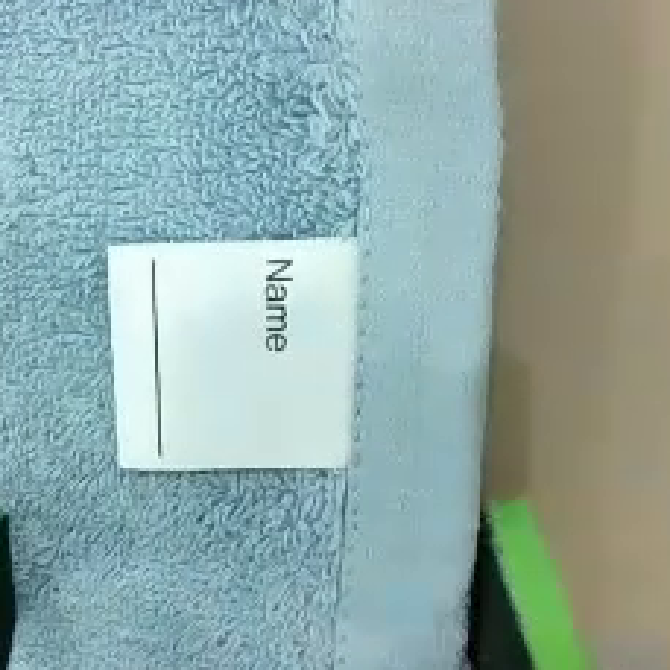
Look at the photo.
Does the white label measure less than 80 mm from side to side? yes
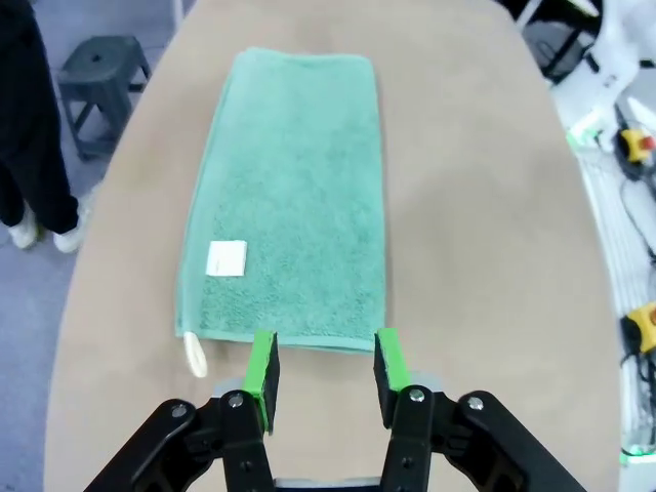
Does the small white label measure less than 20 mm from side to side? no
